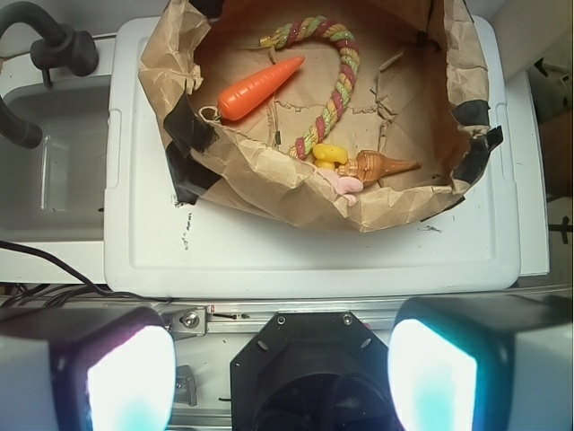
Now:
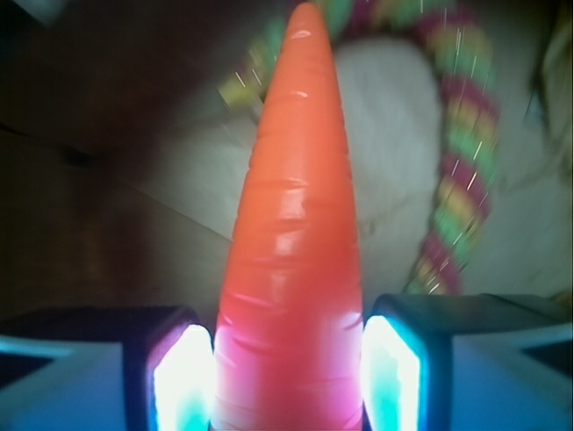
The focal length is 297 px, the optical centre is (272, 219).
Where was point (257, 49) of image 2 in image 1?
[279, 31]
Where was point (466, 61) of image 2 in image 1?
[350, 59]
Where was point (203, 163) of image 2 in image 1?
[242, 65]
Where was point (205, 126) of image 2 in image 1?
[248, 51]
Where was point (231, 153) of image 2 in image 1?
[255, 65]
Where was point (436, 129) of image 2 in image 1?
[334, 83]
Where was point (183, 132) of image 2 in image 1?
[238, 50]
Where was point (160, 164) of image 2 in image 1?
[224, 60]
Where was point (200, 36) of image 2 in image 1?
[260, 16]
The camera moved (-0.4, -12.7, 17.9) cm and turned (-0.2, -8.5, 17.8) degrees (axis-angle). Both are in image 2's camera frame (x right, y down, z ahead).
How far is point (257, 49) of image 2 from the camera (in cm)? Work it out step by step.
Same point in image 1: (279, 31)
Lens distortion: too large to triangulate
Depth by eye ≈ 11.5 cm
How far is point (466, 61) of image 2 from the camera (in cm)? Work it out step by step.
Same point in image 1: (350, 59)
Lens distortion: too large to triangulate
Depth by eye ≈ 10.1 cm
